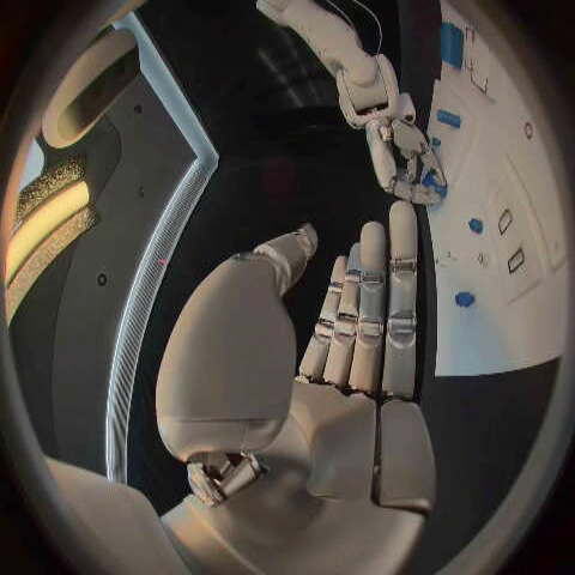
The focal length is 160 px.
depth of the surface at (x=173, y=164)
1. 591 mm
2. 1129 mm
2
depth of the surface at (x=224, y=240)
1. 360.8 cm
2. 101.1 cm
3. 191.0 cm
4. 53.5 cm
2
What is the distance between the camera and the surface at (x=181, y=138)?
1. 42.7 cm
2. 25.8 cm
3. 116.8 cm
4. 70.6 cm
3
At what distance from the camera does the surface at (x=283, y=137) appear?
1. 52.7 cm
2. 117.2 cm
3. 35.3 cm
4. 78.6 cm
2
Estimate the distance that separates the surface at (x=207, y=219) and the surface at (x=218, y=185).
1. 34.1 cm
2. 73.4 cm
1
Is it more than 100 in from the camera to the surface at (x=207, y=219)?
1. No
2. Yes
1
